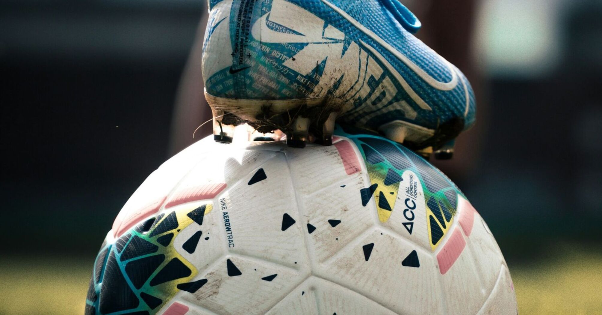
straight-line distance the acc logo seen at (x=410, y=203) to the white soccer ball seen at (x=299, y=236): 63 mm
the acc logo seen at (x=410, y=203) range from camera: 457 mm
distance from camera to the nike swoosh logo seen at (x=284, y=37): 445 mm
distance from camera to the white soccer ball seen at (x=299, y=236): 433 mm
